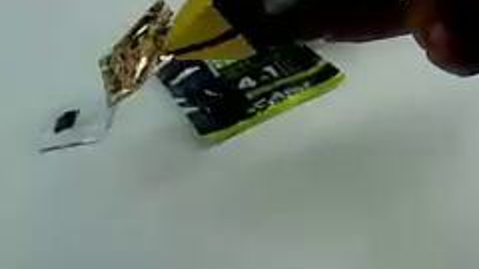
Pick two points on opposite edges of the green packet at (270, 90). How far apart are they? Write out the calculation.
Real span ≈ 12.4 cm
Endpoints: (175, 103), (338, 82)
Span in the image = √((338 - 175)² + (103 - 82)²) = 164 px
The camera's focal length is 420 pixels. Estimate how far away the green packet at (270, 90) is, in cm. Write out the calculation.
Distance from the camera = focal length × real span / span in the image = 420 × 12.4 / 164 = 31.8 cm
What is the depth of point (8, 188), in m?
0.274
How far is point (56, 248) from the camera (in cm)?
23.2
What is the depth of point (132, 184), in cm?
26.2
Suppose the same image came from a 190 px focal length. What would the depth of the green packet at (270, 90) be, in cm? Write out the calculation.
Distance from the camera = focal length × real span / span in the image = 190 × 12.4 / 164 = 14.4 cm
